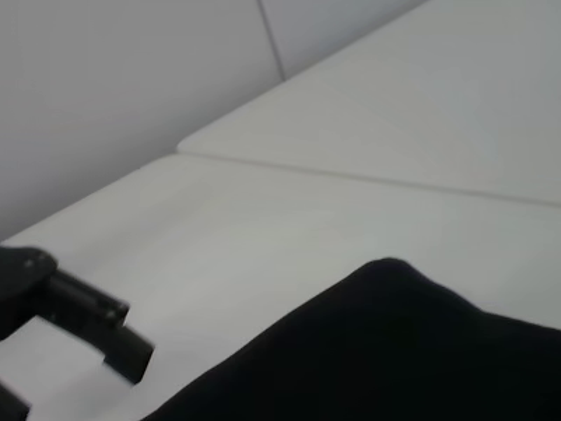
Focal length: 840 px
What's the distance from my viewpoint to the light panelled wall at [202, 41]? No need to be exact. Estimated at 98 cm.
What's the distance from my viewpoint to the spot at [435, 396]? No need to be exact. Estimated at 39 cm.
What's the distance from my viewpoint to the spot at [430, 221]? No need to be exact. Estimated at 55 cm.
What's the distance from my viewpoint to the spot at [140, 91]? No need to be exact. Estimated at 94 cm.
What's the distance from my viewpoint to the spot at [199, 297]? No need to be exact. Estimated at 57 cm.
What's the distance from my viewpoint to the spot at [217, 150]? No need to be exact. Estimated at 86 cm.
